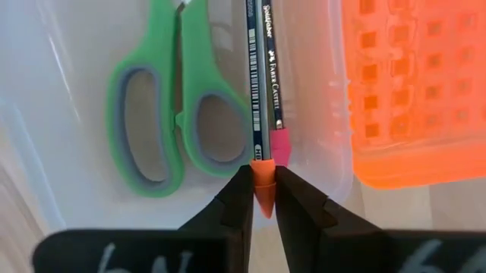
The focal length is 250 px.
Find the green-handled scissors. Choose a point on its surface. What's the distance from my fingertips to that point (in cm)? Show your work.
Where the fingertips would meet: pixel (266, 179), depth ≈ 10.9 cm
Green-handled scissors: pixel (153, 58), depth ≈ 11.6 cm
Forward = object depth - fingertip depth = 11.6 - 10.9 = 0.7 cm
Right of the fingertips ≈ -5.3 cm
Down from the fingertips ≈ -5.6 cm
Straight-line distance = √(forward² + right² + down²) = √(0.7² + (-5.3)² + (-5.6)²) = 7.7 cm
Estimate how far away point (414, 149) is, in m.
0.146
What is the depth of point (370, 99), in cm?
14.0
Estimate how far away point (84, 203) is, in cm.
13.8
